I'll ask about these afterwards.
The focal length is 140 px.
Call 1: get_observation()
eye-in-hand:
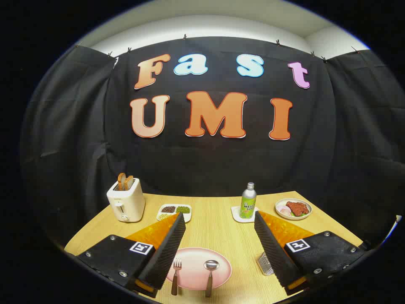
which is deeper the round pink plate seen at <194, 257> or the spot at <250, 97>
the spot at <250, 97>

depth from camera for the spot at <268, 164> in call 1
approx. 31.3 in

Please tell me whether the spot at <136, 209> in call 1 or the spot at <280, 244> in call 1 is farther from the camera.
the spot at <136, 209> in call 1

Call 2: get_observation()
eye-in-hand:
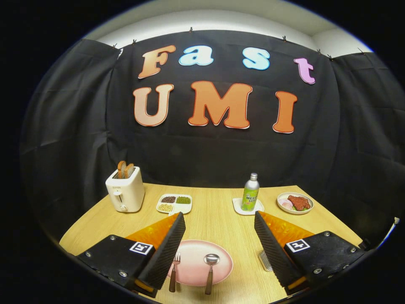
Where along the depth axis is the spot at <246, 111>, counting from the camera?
approx. 28.7 in

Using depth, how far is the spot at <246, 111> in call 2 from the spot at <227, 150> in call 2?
approx. 11.0 in

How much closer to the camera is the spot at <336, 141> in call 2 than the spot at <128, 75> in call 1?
6.0 in

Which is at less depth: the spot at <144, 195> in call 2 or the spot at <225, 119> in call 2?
the spot at <144, 195> in call 2

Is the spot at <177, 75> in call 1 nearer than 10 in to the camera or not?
no

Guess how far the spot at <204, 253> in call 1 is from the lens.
approx. 12.2 in

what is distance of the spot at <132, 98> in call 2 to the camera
approx. 31.3 in

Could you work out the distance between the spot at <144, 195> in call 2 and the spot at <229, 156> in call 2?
approx. 21.3 in

